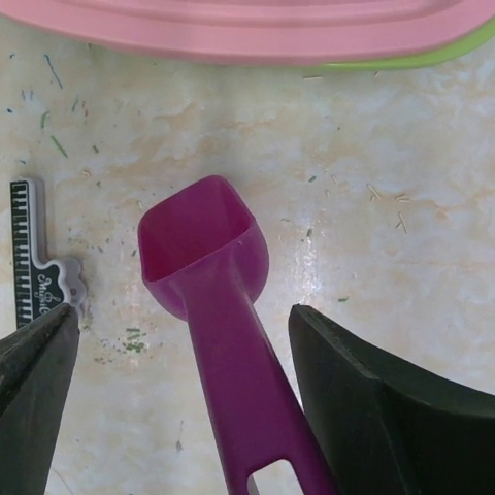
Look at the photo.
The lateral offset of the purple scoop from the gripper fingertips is 0.9 inches right.
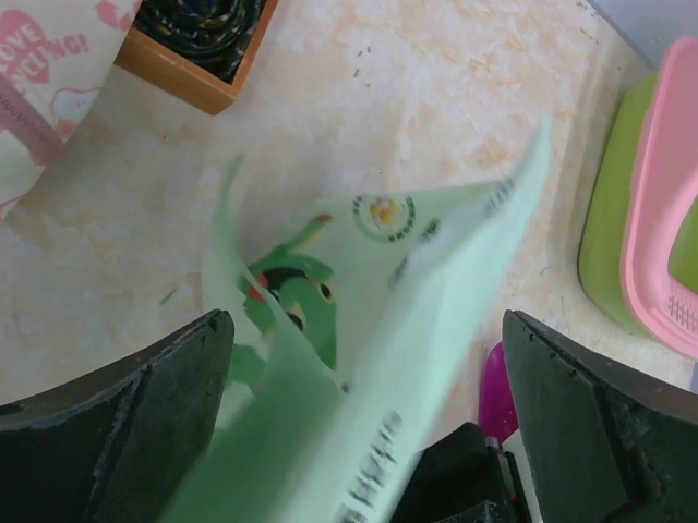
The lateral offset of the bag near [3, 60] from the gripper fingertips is 6.7 inches left.
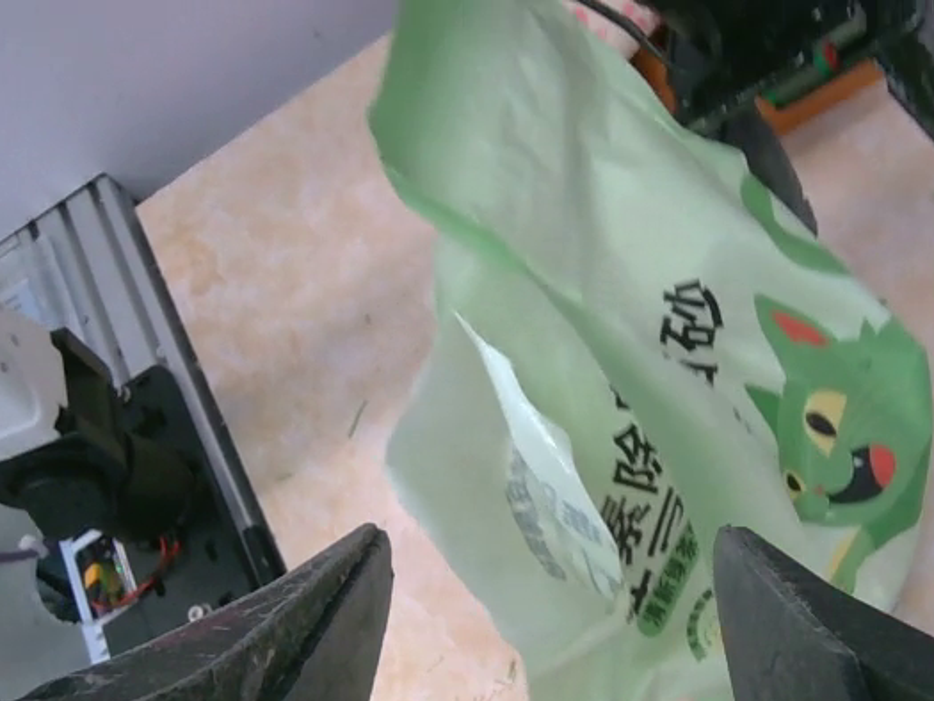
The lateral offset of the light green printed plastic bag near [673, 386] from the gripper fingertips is 1.6 inches right.
